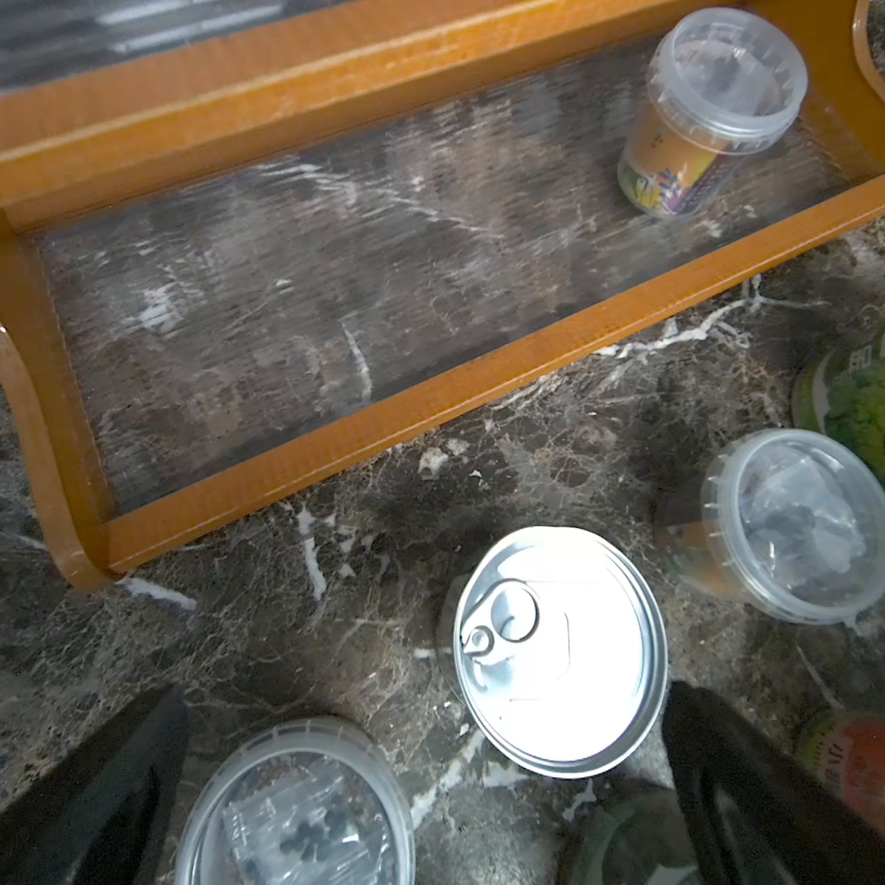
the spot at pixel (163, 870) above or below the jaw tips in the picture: below
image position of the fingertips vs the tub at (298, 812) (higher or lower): higher
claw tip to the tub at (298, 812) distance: 8.9 centimetres
